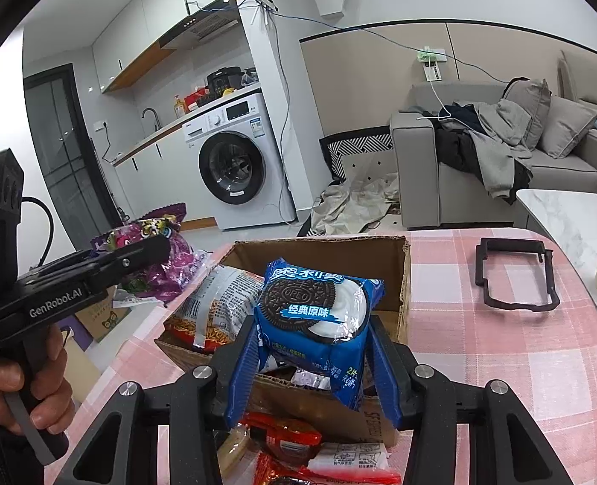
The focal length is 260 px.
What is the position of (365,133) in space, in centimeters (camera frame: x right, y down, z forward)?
(50.6, -85.1, 185.5)

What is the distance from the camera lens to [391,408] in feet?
0.212

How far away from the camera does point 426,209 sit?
1.231 meters

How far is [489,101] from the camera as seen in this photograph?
3.982 ft

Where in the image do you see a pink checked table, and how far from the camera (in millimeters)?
(513, 346), 199 millimeters

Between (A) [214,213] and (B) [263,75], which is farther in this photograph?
(A) [214,213]

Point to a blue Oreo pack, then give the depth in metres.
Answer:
(317, 312), 0.104 metres

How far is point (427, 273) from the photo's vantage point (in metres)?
0.347

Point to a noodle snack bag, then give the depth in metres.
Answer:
[214,303], 0.211 metres

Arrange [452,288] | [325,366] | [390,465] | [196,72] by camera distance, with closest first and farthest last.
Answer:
[325,366], [390,465], [452,288], [196,72]

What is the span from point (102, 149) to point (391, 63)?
2858 mm

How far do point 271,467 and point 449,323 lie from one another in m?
0.247

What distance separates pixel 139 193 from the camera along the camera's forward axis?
2344 mm

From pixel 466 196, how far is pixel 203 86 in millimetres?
2303

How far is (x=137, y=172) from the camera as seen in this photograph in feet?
7.215

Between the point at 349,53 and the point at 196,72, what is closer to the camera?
the point at 349,53

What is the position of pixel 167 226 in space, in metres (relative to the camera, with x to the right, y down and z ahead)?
(-0.171, -0.022, 0.312)

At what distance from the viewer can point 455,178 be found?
106.8cm

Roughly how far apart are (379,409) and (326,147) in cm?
205.0

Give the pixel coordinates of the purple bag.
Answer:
(178,263)

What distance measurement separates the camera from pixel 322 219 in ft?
5.715
